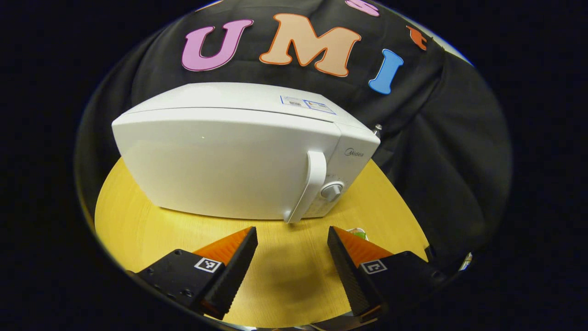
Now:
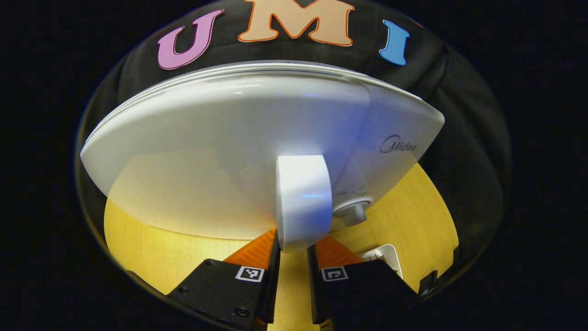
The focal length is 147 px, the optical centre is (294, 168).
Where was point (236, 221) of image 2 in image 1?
[262, 194]
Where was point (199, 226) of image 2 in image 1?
[226, 201]
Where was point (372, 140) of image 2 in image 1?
[339, 150]
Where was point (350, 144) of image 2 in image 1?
[330, 151]
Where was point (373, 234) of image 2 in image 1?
[344, 219]
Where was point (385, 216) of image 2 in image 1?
[355, 211]
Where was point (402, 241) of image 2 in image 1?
[370, 231]
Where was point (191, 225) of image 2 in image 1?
[218, 200]
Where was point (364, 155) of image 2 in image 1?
[336, 157]
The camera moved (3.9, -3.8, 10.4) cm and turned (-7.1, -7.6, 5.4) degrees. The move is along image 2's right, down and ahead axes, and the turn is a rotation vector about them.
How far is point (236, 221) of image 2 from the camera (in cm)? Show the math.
In image 1: (262, 194)
Lens distortion: too large to triangulate
Depth ≈ 12.6 cm
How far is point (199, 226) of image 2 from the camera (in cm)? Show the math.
In image 1: (226, 201)
Lens distortion: too large to triangulate
Depth ≈ 14.2 cm
